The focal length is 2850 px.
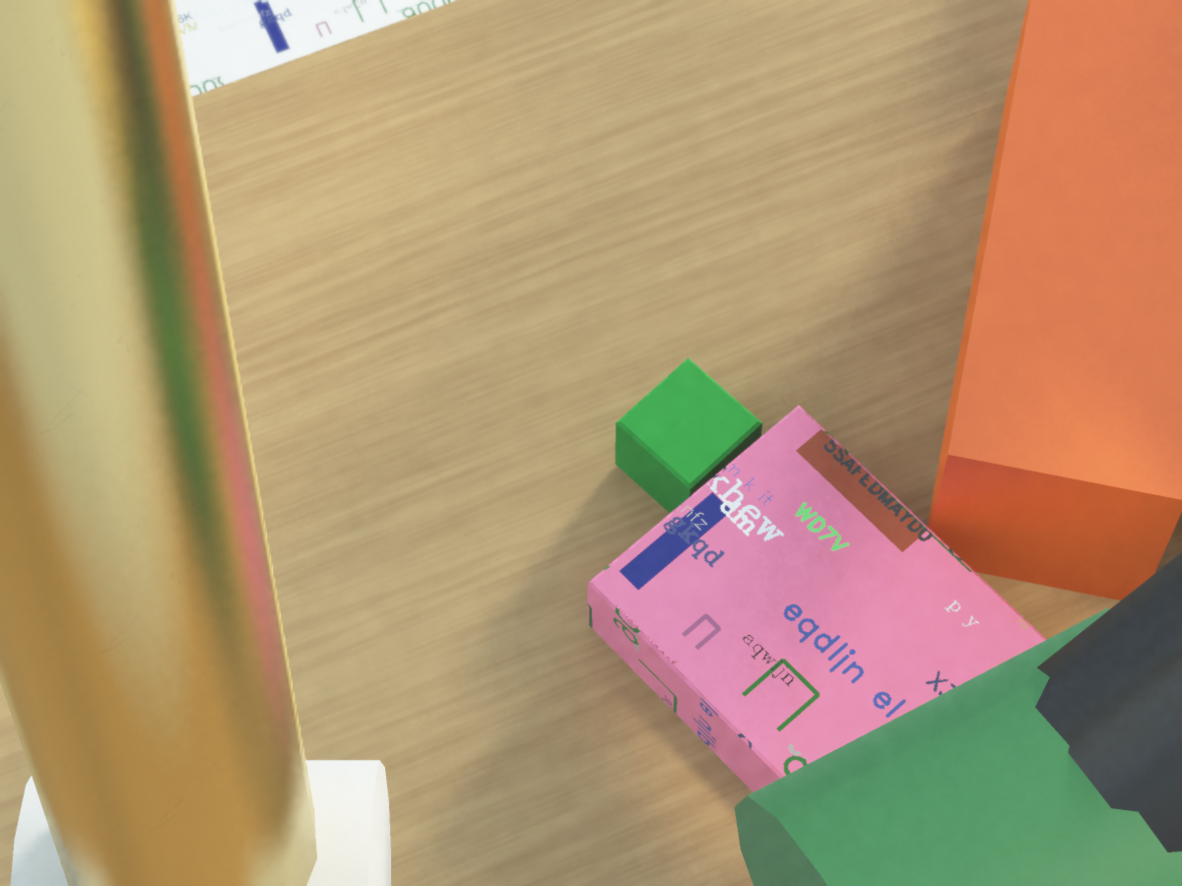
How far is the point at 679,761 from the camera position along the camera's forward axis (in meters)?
0.704

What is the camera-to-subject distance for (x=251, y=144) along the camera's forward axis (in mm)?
781

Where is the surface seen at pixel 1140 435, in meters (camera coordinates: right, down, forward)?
(0.129, -0.002, 0.672)

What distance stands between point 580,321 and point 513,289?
2.0 centimetres

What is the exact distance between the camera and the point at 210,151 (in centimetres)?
78.0

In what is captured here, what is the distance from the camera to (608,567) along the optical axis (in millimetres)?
696

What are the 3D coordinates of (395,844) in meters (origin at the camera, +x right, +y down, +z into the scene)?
(-0.048, 0.098, 0.695)

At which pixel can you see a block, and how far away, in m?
(683, 435), 0.713 m

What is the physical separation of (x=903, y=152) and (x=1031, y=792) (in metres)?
0.322

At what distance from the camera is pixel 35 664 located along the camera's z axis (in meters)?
0.433

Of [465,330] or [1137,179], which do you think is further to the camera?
[465,330]

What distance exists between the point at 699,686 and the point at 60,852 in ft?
0.706

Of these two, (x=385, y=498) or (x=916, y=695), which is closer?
(x=916, y=695)

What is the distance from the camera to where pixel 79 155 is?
0.340 m

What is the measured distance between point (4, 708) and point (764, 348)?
8.54 inches

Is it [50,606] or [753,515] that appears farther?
[753,515]

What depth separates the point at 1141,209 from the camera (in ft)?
2.291

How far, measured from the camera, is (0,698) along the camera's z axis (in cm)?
71.1
